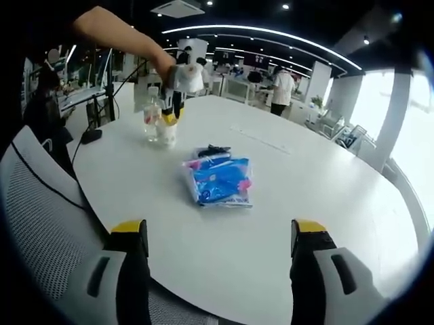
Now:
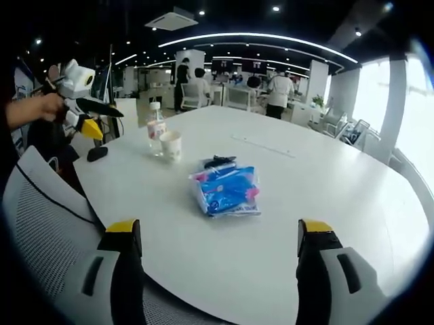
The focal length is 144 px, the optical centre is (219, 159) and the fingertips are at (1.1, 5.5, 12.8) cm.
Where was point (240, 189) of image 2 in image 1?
[233, 180]
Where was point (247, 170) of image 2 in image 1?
[242, 162]
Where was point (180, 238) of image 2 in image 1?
[171, 226]
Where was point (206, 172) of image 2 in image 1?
[200, 160]
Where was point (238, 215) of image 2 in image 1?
[229, 206]
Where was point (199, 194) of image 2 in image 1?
[191, 182]
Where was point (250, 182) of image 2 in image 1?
[244, 174]
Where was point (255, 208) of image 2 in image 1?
[247, 200]
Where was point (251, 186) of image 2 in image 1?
[244, 178]
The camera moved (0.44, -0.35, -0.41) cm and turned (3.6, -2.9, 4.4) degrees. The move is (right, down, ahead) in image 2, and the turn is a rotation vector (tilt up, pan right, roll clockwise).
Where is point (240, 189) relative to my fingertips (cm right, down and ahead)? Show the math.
Match in image 1: (233, 180)
Lens distortion: small
Without the rotation = (233, 180) rotated by (-3.6, 2.9, -4.4) degrees = (243, 188)
Parallax in x = 243 − 240 = 3 px, too small to triangulate
Depth by eye ≈ 30.3 cm
Right of the camera ≈ 4.6 cm
Down from the camera ≈ 6.4 cm
Offset = (right, down, depth) − fingertips = (4.6, 6.4, 30.3) − (1.1, 5.5, 12.8) = (3.5, 0.9, 17.5) cm
If I closed now, would that point be between the fingertips? no
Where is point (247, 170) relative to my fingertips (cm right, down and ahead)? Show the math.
Match in image 1: (242, 162)
Lens distortion: small
Without the rotation = (242, 162) rotated by (-3.6, 2.9, -4.4) degrees = (250, 169)
Parallax in x = 250 − 247 = 3 px, too small to triangulate
Depth by eye ≈ 31.2 cm
Right of the camera ≈ 6.3 cm
Down from the camera ≈ 2.5 cm
Offset = (right, down, depth) − fingertips = (6.3, 2.5, 31.2) − (1.1, 5.5, 12.8) = (5.2, -3.0, 18.4) cm
If I closed now, would that point be between the fingertips? no
